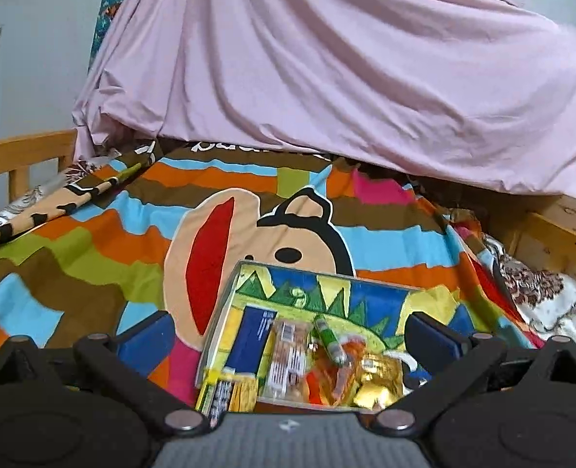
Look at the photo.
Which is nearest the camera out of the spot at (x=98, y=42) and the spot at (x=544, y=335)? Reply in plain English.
The spot at (x=544, y=335), by the look of it.
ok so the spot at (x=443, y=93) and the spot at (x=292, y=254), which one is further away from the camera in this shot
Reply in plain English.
The spot at (x=443, y=93), I'd say.
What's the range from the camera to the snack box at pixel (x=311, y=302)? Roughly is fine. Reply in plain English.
53cm from the camera.
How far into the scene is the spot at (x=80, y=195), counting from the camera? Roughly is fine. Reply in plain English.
Its depth is about 55cm.
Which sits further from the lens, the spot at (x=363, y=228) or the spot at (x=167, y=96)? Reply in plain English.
My answer is the spot at (x=167, y=96).
